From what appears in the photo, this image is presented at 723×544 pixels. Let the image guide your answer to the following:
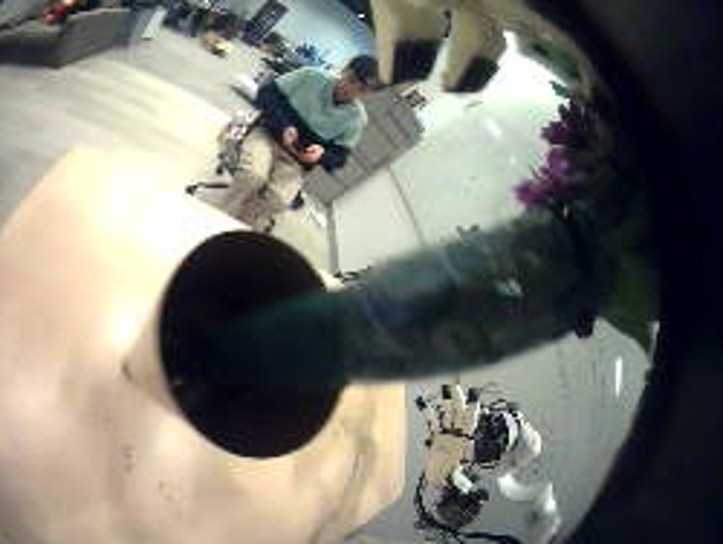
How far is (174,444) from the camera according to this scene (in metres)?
0.163

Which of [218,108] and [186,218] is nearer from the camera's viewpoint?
[186,218]

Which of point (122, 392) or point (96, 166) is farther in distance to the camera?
point (96, 166)

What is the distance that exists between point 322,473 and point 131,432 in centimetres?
41.9

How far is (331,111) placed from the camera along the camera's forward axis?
0.976m

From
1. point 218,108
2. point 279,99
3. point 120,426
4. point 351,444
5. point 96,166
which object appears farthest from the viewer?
point 218,108

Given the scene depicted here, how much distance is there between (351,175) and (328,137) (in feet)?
4.170

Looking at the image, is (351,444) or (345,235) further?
(345,235)

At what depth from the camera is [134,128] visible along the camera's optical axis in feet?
2.392

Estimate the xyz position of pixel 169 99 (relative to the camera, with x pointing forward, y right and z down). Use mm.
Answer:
(1057, -1431, -1611)

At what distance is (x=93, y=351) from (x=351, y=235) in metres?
2.092

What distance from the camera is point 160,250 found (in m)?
0.243

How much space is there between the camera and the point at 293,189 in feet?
3.386

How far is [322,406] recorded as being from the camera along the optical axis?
4.02 inches

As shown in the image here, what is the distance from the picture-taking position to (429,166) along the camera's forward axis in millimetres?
1940

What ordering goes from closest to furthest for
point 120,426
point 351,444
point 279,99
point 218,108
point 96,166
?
point 120,426 < point 96,166 < point 351,444 < point 279,99 < point 218,108

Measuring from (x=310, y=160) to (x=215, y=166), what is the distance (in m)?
0.975

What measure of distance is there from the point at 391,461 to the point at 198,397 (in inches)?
33.05

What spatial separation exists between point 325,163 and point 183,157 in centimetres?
101.6

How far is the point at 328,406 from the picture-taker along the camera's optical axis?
0.334 ft

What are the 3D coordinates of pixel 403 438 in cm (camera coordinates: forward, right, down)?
(79.6, 23.6, 66.2)

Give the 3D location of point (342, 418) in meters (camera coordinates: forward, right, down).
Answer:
(0.502, -0.019, 0.372)

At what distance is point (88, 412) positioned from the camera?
0.077 meters
